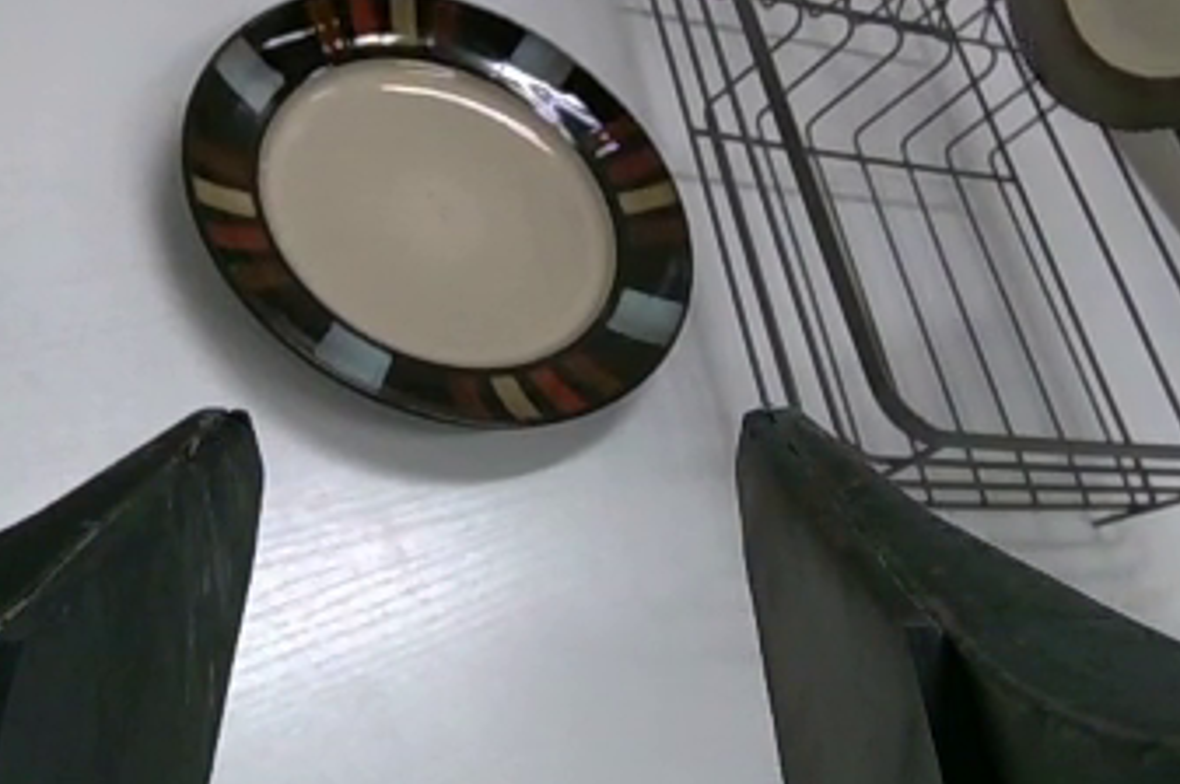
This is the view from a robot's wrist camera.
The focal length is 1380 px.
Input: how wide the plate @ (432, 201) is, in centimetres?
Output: around 21.6 cm
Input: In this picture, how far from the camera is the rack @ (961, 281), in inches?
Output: around 27.9 in
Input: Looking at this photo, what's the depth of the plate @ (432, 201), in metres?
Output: around 0.575 m
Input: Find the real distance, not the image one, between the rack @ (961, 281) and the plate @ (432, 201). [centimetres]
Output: around 29.7 cm
